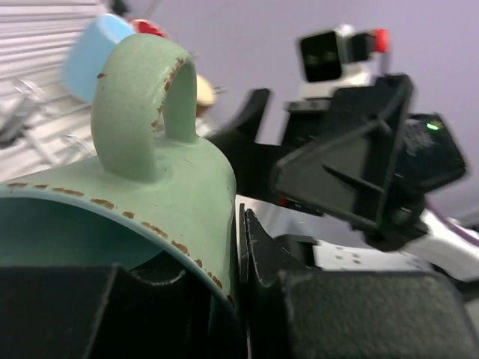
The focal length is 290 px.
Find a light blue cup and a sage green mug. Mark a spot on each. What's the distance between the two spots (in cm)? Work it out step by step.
Light blue cup: at (88, 54), depth ≈ 36.5 cm
Sage green mug: at (155, 192), depth ≈ 8.2 cm
Offset in the image plane ≈ 23.7 cm
Depth offset = 36.5 - 8.2 = 28.3 cm
Total distance = √(offset in the image plane² + depth offset²) = √(23.7² + 28.3²) = 36.9 cm
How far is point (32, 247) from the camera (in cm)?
10.4
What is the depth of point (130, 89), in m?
0.072
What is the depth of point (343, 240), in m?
0.780
